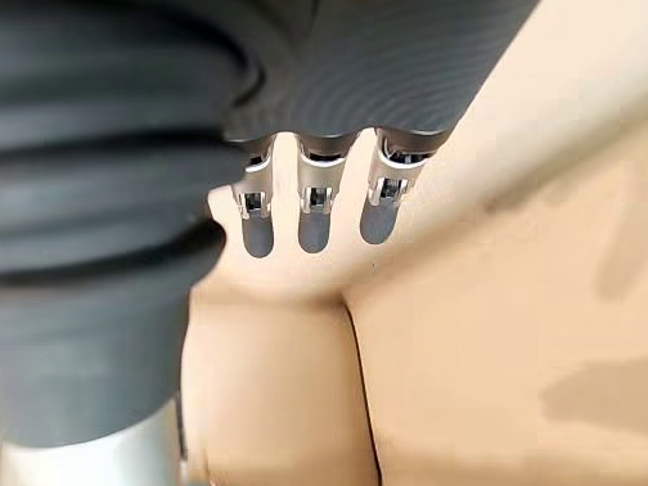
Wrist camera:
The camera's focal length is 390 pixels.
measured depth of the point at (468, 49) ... 7.3 cm
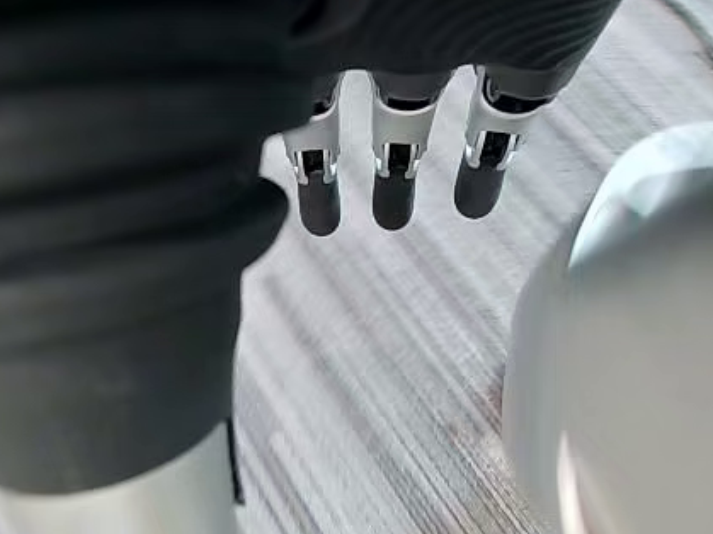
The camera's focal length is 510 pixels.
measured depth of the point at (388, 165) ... 18.2 cm
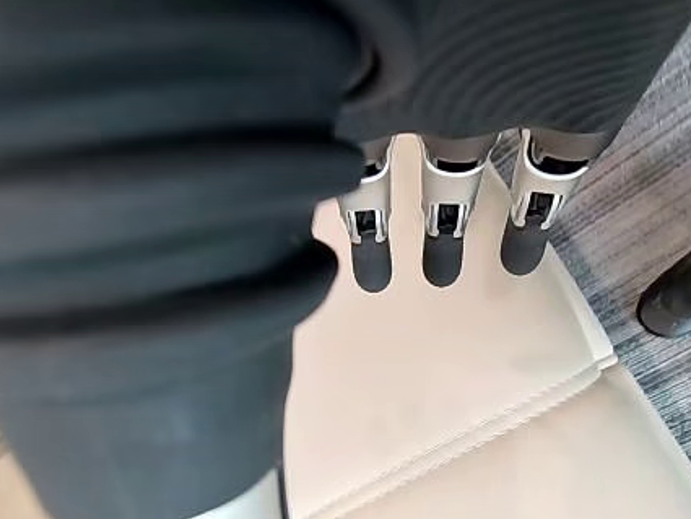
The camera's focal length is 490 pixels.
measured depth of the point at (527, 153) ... 12.6 cm
